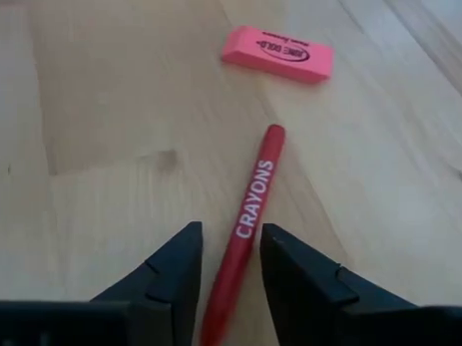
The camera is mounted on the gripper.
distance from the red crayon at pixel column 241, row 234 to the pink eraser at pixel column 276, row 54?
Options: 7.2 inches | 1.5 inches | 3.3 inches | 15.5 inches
3.3 inches
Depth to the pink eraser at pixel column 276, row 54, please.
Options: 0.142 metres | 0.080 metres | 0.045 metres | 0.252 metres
0.142 metres
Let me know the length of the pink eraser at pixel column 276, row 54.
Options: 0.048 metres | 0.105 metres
0.048 metres
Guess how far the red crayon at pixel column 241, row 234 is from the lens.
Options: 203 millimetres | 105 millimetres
105 millimetres
